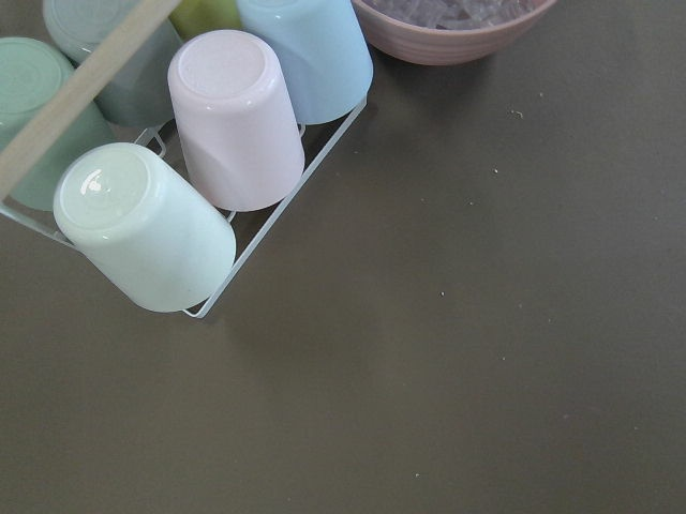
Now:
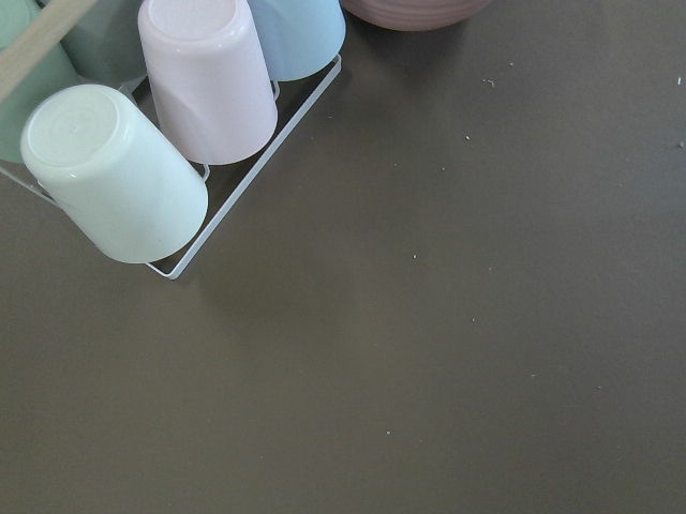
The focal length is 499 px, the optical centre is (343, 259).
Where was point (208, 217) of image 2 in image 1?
[234, 260]
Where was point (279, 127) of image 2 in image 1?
[305, 167]
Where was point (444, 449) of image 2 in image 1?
[474, 492]
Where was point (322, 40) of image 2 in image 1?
[349, 84]
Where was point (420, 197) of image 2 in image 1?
[448, 233]
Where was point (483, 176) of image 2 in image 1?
[513, 210]
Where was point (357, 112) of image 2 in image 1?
[383, 147]
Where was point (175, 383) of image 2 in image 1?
[203, 423]
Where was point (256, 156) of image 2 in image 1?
[283, 198]
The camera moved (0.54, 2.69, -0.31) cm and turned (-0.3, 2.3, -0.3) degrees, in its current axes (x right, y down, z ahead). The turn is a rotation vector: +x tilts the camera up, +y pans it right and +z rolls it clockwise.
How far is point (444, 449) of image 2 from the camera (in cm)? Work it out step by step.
Same point in image 1: (474, 492)
Lens distortion: small
Without the rotation = (474, 492) rotated by (0.3, -2.3, 0.3) degrees = (451, 487)
Parallax in y = 487 - 449 = 38 px
Pixels from centre = 487 - 259 = 228 px
Depth = (focal length · move down - pixels from centre · move ahead) / parallax = (499 · 2.69 - 228 · (-0.31)) / 38 = (1342.31 - (-70.68)) / 38 = 1412.99 / 38 = 37.2 cm
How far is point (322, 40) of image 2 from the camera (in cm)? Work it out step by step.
Same point in image 1: (349, 84)
Lens distortion: small
Without the rotation = (349, 84) rotated by (0.3, -2.3, 0.3) degrees = (330, 81)
Parallax in y = 81 - 40 = 41 px
Pixels from centre = 81 - 259 = -178 px
Depth = (focal length · move down - pixels from centre · move ahead) / parallax = (499 · 2.69 - (-178) · (-0.31)) / 41 = (1342.31 - 55.18) / 41 = 1287.13 / 41 = 31.4 cm
